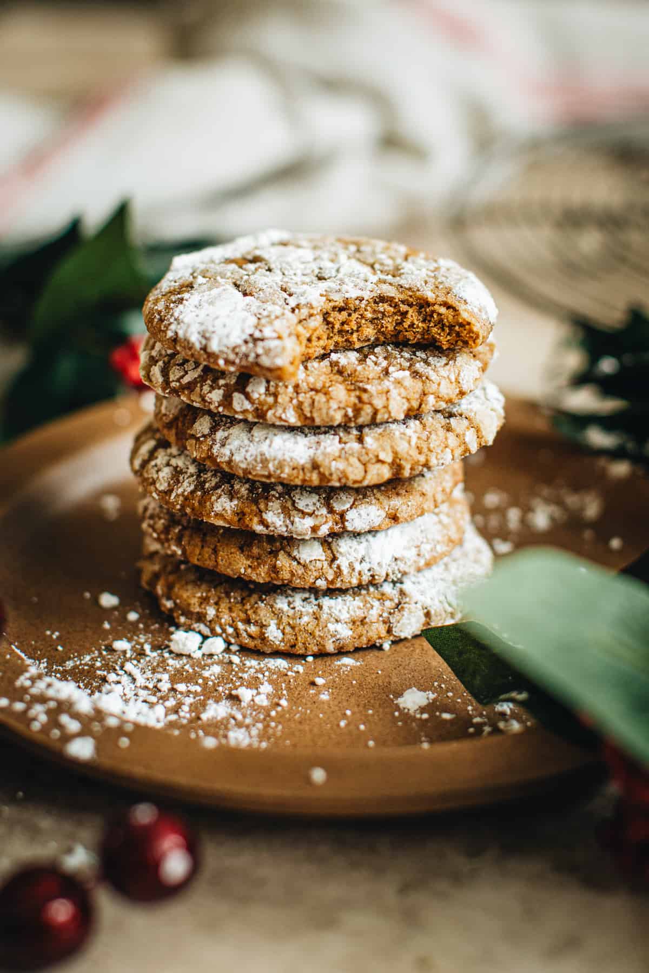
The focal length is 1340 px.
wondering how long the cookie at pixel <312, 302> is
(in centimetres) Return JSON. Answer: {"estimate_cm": 7.5}
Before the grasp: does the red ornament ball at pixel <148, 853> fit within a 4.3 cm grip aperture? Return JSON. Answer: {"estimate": true}
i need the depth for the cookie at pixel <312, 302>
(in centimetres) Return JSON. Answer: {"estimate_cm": 28.4}
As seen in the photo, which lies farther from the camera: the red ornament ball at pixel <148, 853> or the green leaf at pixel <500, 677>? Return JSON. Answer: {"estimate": "green leaf"}
